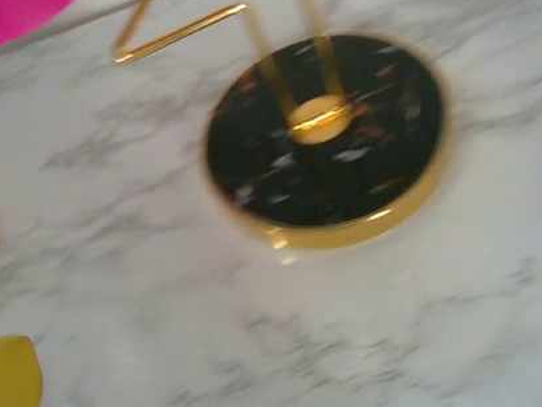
Tell me how far into the scene the gold rack at pixel (x=326, y=143) sits, measured from the camera. Tell me briefly.
Close to 302 mm.

If I'm looking through this camera, how far away is pixel (x=82, y=279)? Tell me briefly.
Its depth is about 330 mm.

From where the camera stands, is pixel (x=1, y=277) or pixel (x=66, y=141) closer? Tell me briefly.
Going with pixel (x=1, y=277).

Find the depth of pixel (x=455, y=199). Tell me briefly.
Roughly 281 mm from the viewpoint.

Could you check which is nearer to the camera, pixel (x=233, y=355) or pixel (x=468, y=20)? Tell me briefly.
Pixel (x=233, y=355).

